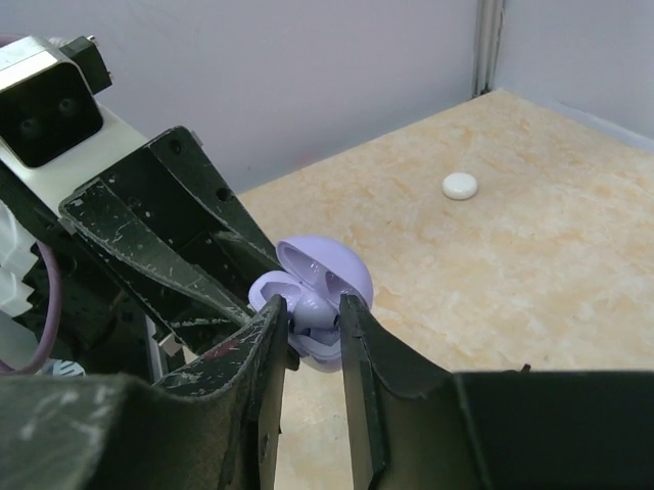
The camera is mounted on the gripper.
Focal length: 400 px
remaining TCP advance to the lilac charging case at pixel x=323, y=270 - 1 centimetre
